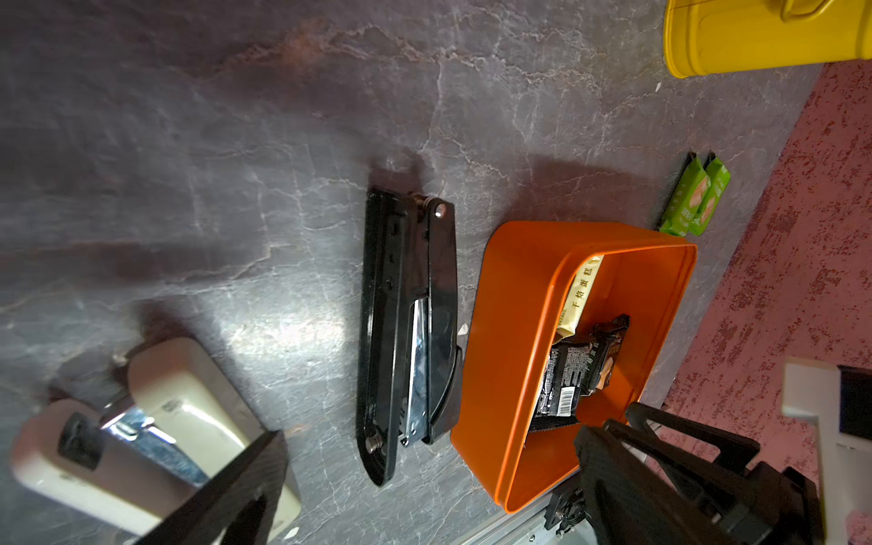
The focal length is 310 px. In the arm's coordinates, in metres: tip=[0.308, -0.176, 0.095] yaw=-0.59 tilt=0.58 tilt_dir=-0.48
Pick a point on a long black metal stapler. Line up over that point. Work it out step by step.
Long black metal stapler: pixel (407, 275)
Spot straight below the gripper: (344, 317)
Offset right in the image ~ 0.023 m
Offset up in the image ~ 0.027 m
Image right, in the arm's axes = (cos(yaw), sin(yaw)) = (cos(-0.59), sin(-0.59)) = (0.831, -0.556)
Image up, in the arm's axes = (-sin(yaw), cos(yaw)) = (0.556, 0.831)
Move = offset right * image right + offset up * image up = 0.023 * (0.831, -0.556) + 0.027 * (0.556, 0.831) = (0.034, 0.010) m
Goal = tip + move = (0.308, -0.176) + (0.034, 0.010) = (0.342, -0.166) m
Length of the move = sqrt(0.034**2 + 0.010**2) = 0.035 m
Already lined up (within 0.02 m)? 0.035 >= 0.02, so no
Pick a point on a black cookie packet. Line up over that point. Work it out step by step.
Black cookie packet: pixel (582, 356)
Spot straight below the gripper: (344, 317)
Offset right in the image ~ 0.182 m
Offset up in the image ~ -0.079 m
Image right, in the arm's axes = (cos(yaw), sin(yaw)) = (cos(-0.59), sin(-0.59)) = (0.831, -0.556)
Image up, in the arm's axes = (-sin(yaw), cos(yaw)) = (0.556, 0.831)
Move = offset right * image right + offset up * image up = 0.182 * (0.831, -0.556) + (-0.079) * (0.556, 0.831) = (0.107, -0.167) m
Goal = tip + move = (0.308, -0.176) + (0.107, -0.167) = (0.415, -0.343) m
Length of the move = sqrt(0.107**2 + (-0.167)**2) = 0.198 m
Already lined up (within 0.02 m)? 0.198 >= 0.02, so no
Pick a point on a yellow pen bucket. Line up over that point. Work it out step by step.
Yellow pen bucket: pixel (719, 35)
Spot straight below the gripper: (344, 317)
Offset right in the image ~ 0.259 m
Offset up in the image ~ 0.138 m
Image right, in the arm's axes = (cos(yaw), sin(yaw)) = (cos(-0.59), sin(-0.59)) = (0.831, -0.556)
Image up, in the arm's axes = (-sin(yaw), cos(yaw)) = (0.556, 0.831)
Move = offset right * image right + offset up * image up = 0.259 * (0.831, -0.556) + 0.138 * (0.556, 0.831) = (0.292, -0.029) m
Goal = tip + move = (0.308, -0.176) + (0.292, -0.029) = (0.600, -0.205) m
Length of the move = sqrt(0.292**2 + (-0.029)**2) = 0.293 m
Already lined up (within 0.02 m)? 0.293 >= 0.02, so no
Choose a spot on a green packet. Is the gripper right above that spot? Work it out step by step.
Green packet: pixel (719, 175)
Spot straight below the gripper: (344, 317)
Offset right in the image ~ 0.425 m
Offset up in the image ~ 0.039 m
Image right, in the arm's axes = (cos(yaw), sin(yaw)) = (cos(-0.59), sin(-0.59)) = (0.831, -0.556)
Image up, in the arm's axes = (-sin(yaw), cos(yaw)) = (0.556, 0.831)
Move = offset right * image right + offset up * image up = 0.425 * (0.831, -0.556) + 0.039 * (0.556, 0.831) = (0.375, -0.204) m
Goal = tip + move = (0.308, -0.176) + (0.375, -0.204) = (0.683, -0.380) m
Length of the move = sqrt(0.375**2 + (-0.204)**2) = 0.427 m
Lined up (within 0.02 m)? 0.427 >= 0.02, so no
